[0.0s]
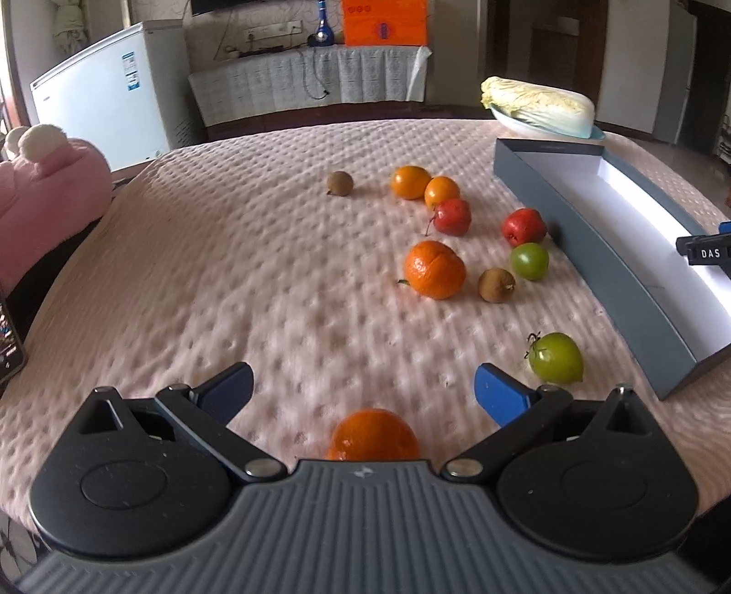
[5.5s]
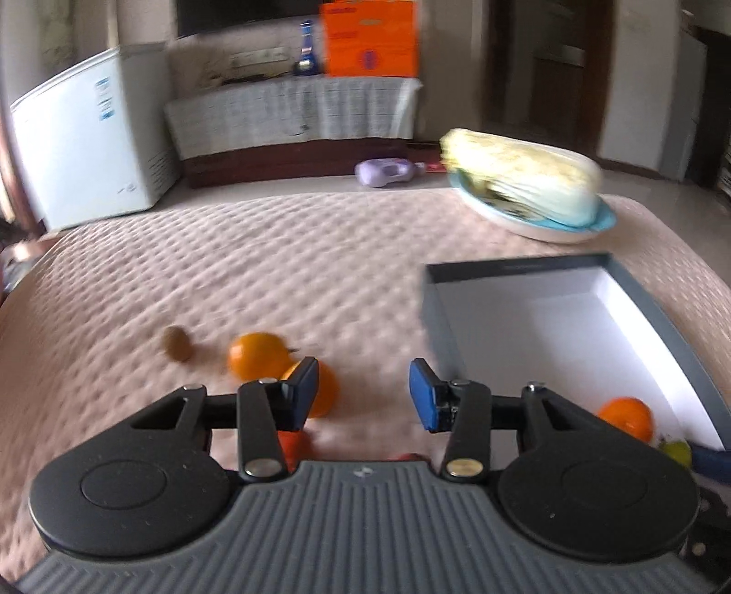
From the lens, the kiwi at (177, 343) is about 20.4 centimetres away.
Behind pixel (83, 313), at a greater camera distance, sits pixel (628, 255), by 6.3 centimetres.
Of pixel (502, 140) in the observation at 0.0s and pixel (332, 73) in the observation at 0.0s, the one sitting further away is pixel (332, 73) in the observation at 0.0s.
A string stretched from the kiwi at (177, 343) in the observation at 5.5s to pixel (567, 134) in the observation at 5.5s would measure 314.1 centimetres.
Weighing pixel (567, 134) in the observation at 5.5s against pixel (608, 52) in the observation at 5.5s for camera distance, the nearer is pixel (608, 52) in the observation at 5.5s.
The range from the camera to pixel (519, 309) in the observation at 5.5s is 23.8 centimetres.
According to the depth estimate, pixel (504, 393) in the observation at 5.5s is 18.5 centimetres from the camera.
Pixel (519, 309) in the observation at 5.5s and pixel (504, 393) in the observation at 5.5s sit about 7.8 centimetres from each other.
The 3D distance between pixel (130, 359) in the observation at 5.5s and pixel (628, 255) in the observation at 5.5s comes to 49.5 centimetres.
